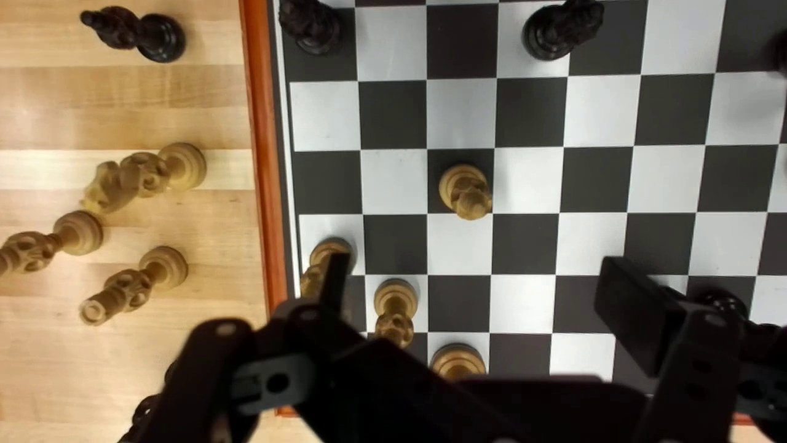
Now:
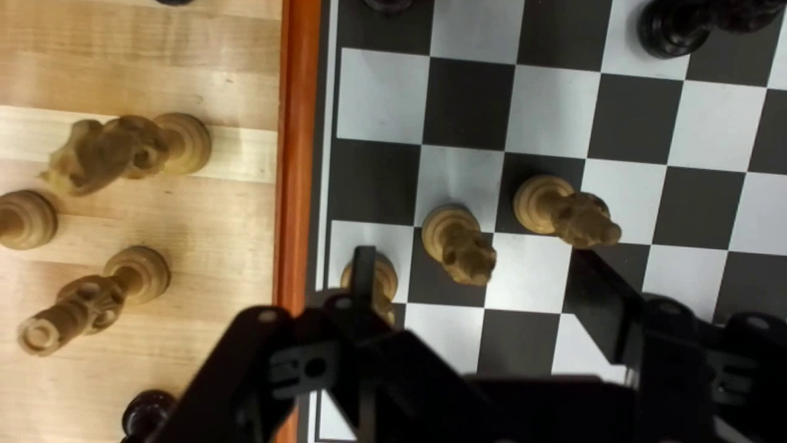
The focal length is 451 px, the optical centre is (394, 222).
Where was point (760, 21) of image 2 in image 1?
[584, 35]
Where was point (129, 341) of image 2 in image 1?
[164, 320]
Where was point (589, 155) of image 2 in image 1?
[496, 145]
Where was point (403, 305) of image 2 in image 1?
[362, 277]
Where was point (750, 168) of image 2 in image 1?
[636, 143]
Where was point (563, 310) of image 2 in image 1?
[492, 272]
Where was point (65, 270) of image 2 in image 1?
[111, 267]
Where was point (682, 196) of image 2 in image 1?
[580, 171]
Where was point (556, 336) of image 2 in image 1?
[489, 294]
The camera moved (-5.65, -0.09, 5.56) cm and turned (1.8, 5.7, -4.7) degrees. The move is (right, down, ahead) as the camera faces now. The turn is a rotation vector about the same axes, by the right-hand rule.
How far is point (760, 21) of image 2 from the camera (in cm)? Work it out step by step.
In image 1: (584, 35)
Lens distortion: small
With the camera's turn undone = (584, 35) rotated by (-1.8, -5.7, 4.7) degrees = (545, 71)
Disparity in x = 545 - 760 = -215 px
Pixels from centre = 545 - 394 = 151 px
Depth = (focal length * move right - pixels from centre * move ahead) / disparity = (451 * (-5.65) - 151 * 5.56) / (-215) = (-2548.15 - 839.56) / (-215) = -3387.71 / (-215) = 15.8 cm
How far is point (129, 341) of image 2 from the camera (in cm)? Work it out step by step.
In image 1: (164, 320)
Lens distortion: small
With the camera's turn undone = (164, 320) rotated by (-1.8, -5.7, 4.7) degrees = (94, 319)
Disparity in x = 94 - 129 = -35 px
Pixels from centre = 94 - 394 = -300 px
Depth = (focal length * move right - pixels from centre * move ahead) / disparity = (451 * (-5.65) - (-300) * 5.56) / (-35) = (-2548.15 - (-1668)) / (-35) = -880.15 / (-35) = 25.1 cm
